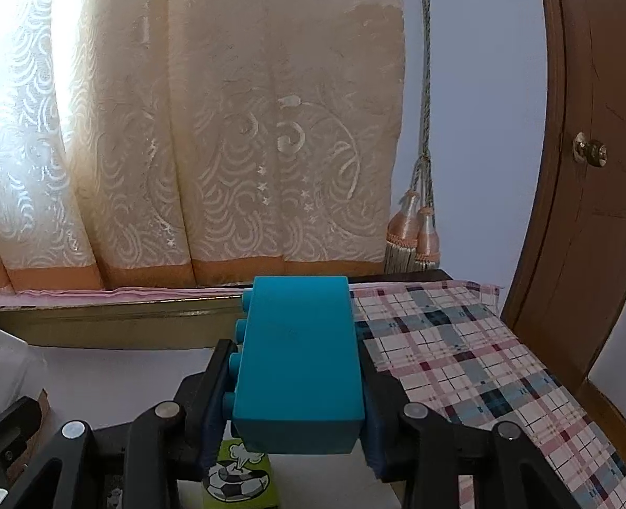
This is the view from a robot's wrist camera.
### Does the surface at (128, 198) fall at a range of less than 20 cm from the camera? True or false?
false

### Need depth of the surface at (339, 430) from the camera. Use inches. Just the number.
3.3

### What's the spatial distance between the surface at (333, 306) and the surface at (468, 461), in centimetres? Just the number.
7.1

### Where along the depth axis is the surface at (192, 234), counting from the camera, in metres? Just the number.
0.296

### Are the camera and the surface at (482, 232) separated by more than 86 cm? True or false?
false

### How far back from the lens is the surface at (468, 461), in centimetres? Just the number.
6.2

